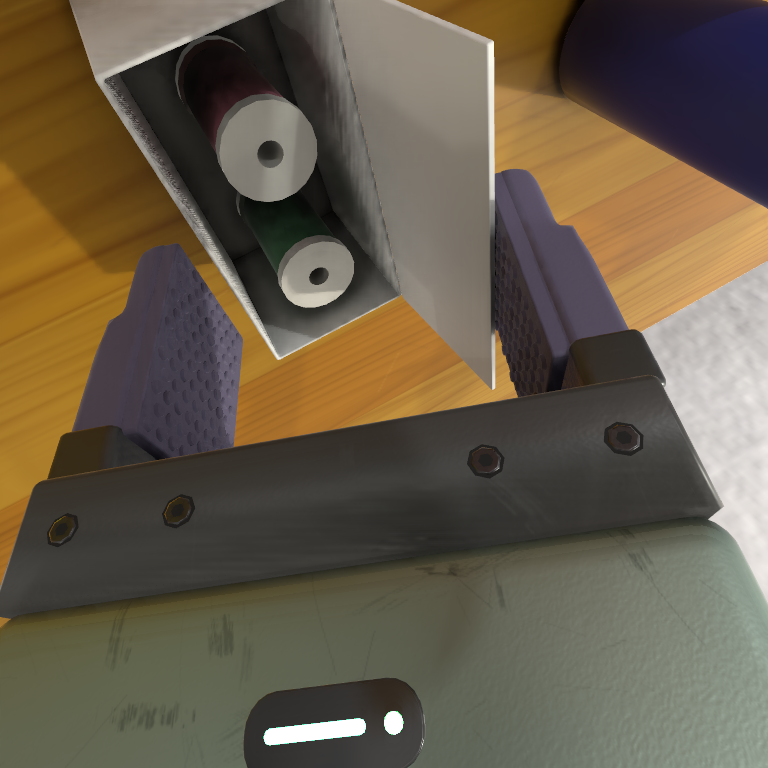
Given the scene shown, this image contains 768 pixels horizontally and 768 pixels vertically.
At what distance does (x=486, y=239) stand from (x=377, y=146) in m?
0.045

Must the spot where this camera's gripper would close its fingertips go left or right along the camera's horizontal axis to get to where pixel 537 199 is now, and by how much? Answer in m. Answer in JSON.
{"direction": "right", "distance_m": 0.042}

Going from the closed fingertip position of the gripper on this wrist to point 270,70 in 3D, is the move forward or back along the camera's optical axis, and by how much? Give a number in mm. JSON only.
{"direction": "forward", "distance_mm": 40}

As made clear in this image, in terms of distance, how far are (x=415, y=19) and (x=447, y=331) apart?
90 mm

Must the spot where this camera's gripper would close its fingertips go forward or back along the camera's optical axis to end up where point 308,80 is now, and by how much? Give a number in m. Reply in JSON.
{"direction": "forward", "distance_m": 0.023}

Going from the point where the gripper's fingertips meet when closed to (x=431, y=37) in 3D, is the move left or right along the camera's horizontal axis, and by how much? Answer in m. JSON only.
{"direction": "right", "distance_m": 0.018}

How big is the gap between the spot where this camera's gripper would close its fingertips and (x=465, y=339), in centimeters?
4.4

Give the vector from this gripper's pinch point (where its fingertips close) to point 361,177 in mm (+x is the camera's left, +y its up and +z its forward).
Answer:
(-3, 34, 23)

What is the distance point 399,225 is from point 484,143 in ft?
0.196

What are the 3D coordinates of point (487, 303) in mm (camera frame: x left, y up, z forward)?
(-26, 20, 121)

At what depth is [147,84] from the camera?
0.154 metres

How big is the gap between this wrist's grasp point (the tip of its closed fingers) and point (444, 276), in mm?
28

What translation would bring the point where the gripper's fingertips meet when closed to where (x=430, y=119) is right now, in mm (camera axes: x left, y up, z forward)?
(-19, 23, -30)

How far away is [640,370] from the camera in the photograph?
7.3 centimetres

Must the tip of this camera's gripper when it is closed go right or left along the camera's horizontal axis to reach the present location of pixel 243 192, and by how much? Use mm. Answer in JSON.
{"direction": "left", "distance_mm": 29}

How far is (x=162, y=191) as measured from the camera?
181 millimetres

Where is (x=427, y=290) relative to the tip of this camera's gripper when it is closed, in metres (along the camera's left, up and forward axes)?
(-0.024, -0.001, 0.027)

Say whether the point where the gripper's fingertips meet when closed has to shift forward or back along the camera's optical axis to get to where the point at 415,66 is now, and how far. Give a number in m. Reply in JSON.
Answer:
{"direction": "back", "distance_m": 0.036}

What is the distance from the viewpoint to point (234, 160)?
0.416 ft

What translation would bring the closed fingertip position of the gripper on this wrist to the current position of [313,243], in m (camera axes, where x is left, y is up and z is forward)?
(0.013, 0.015, 0.029)
